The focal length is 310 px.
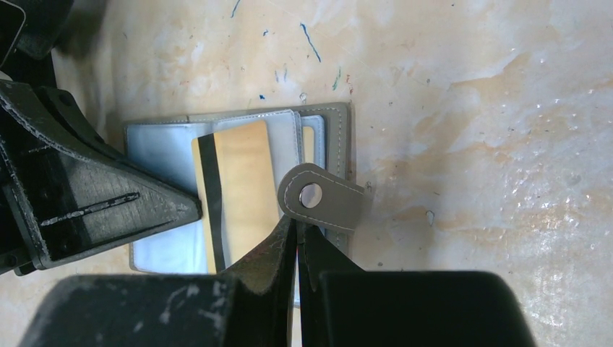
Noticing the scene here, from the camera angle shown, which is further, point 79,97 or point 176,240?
point 79,97

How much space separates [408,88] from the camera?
0.139 meters

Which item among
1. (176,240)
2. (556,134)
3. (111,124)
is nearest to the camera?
(556,134)

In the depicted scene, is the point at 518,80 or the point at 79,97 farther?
the point at 79,97

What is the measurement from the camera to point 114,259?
0.764 ft

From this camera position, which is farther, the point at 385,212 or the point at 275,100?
the point at 275,100

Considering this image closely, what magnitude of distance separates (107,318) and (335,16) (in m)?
0.158

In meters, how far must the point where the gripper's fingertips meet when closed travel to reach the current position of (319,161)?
0.031

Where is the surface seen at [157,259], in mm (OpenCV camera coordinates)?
(-101, 56, 210)

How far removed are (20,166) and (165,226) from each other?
0.078 m

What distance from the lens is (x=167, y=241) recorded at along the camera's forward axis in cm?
20.5

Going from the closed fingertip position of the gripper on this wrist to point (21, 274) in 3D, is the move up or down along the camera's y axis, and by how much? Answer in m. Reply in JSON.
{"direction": "down", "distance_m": 0.033}

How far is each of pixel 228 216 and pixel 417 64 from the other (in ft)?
0.412

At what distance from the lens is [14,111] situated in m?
0.154

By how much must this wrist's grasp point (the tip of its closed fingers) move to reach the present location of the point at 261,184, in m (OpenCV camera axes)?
(-0.021, -0.015, 0.022)

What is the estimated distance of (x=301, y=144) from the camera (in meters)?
0.163

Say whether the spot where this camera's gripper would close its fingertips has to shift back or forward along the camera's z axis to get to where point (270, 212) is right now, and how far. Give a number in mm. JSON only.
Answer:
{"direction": "forward", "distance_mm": 21}

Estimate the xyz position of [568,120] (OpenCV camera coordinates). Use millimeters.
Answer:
(97, -20, 114)

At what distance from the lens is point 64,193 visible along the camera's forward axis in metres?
0.172

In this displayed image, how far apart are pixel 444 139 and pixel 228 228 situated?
12.2 centimetres

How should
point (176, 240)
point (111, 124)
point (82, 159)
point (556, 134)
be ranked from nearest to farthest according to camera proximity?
point (556, 134) → point (82, 159) → point (176, 240) → point (111, 124)

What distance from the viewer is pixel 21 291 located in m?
0.296

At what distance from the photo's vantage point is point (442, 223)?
0.133 metres

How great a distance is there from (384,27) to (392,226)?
91 millimetres

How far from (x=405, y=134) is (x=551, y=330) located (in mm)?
94

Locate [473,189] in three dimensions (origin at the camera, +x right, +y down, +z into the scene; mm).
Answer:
(68, 6, 128)

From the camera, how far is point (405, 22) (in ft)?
0.456
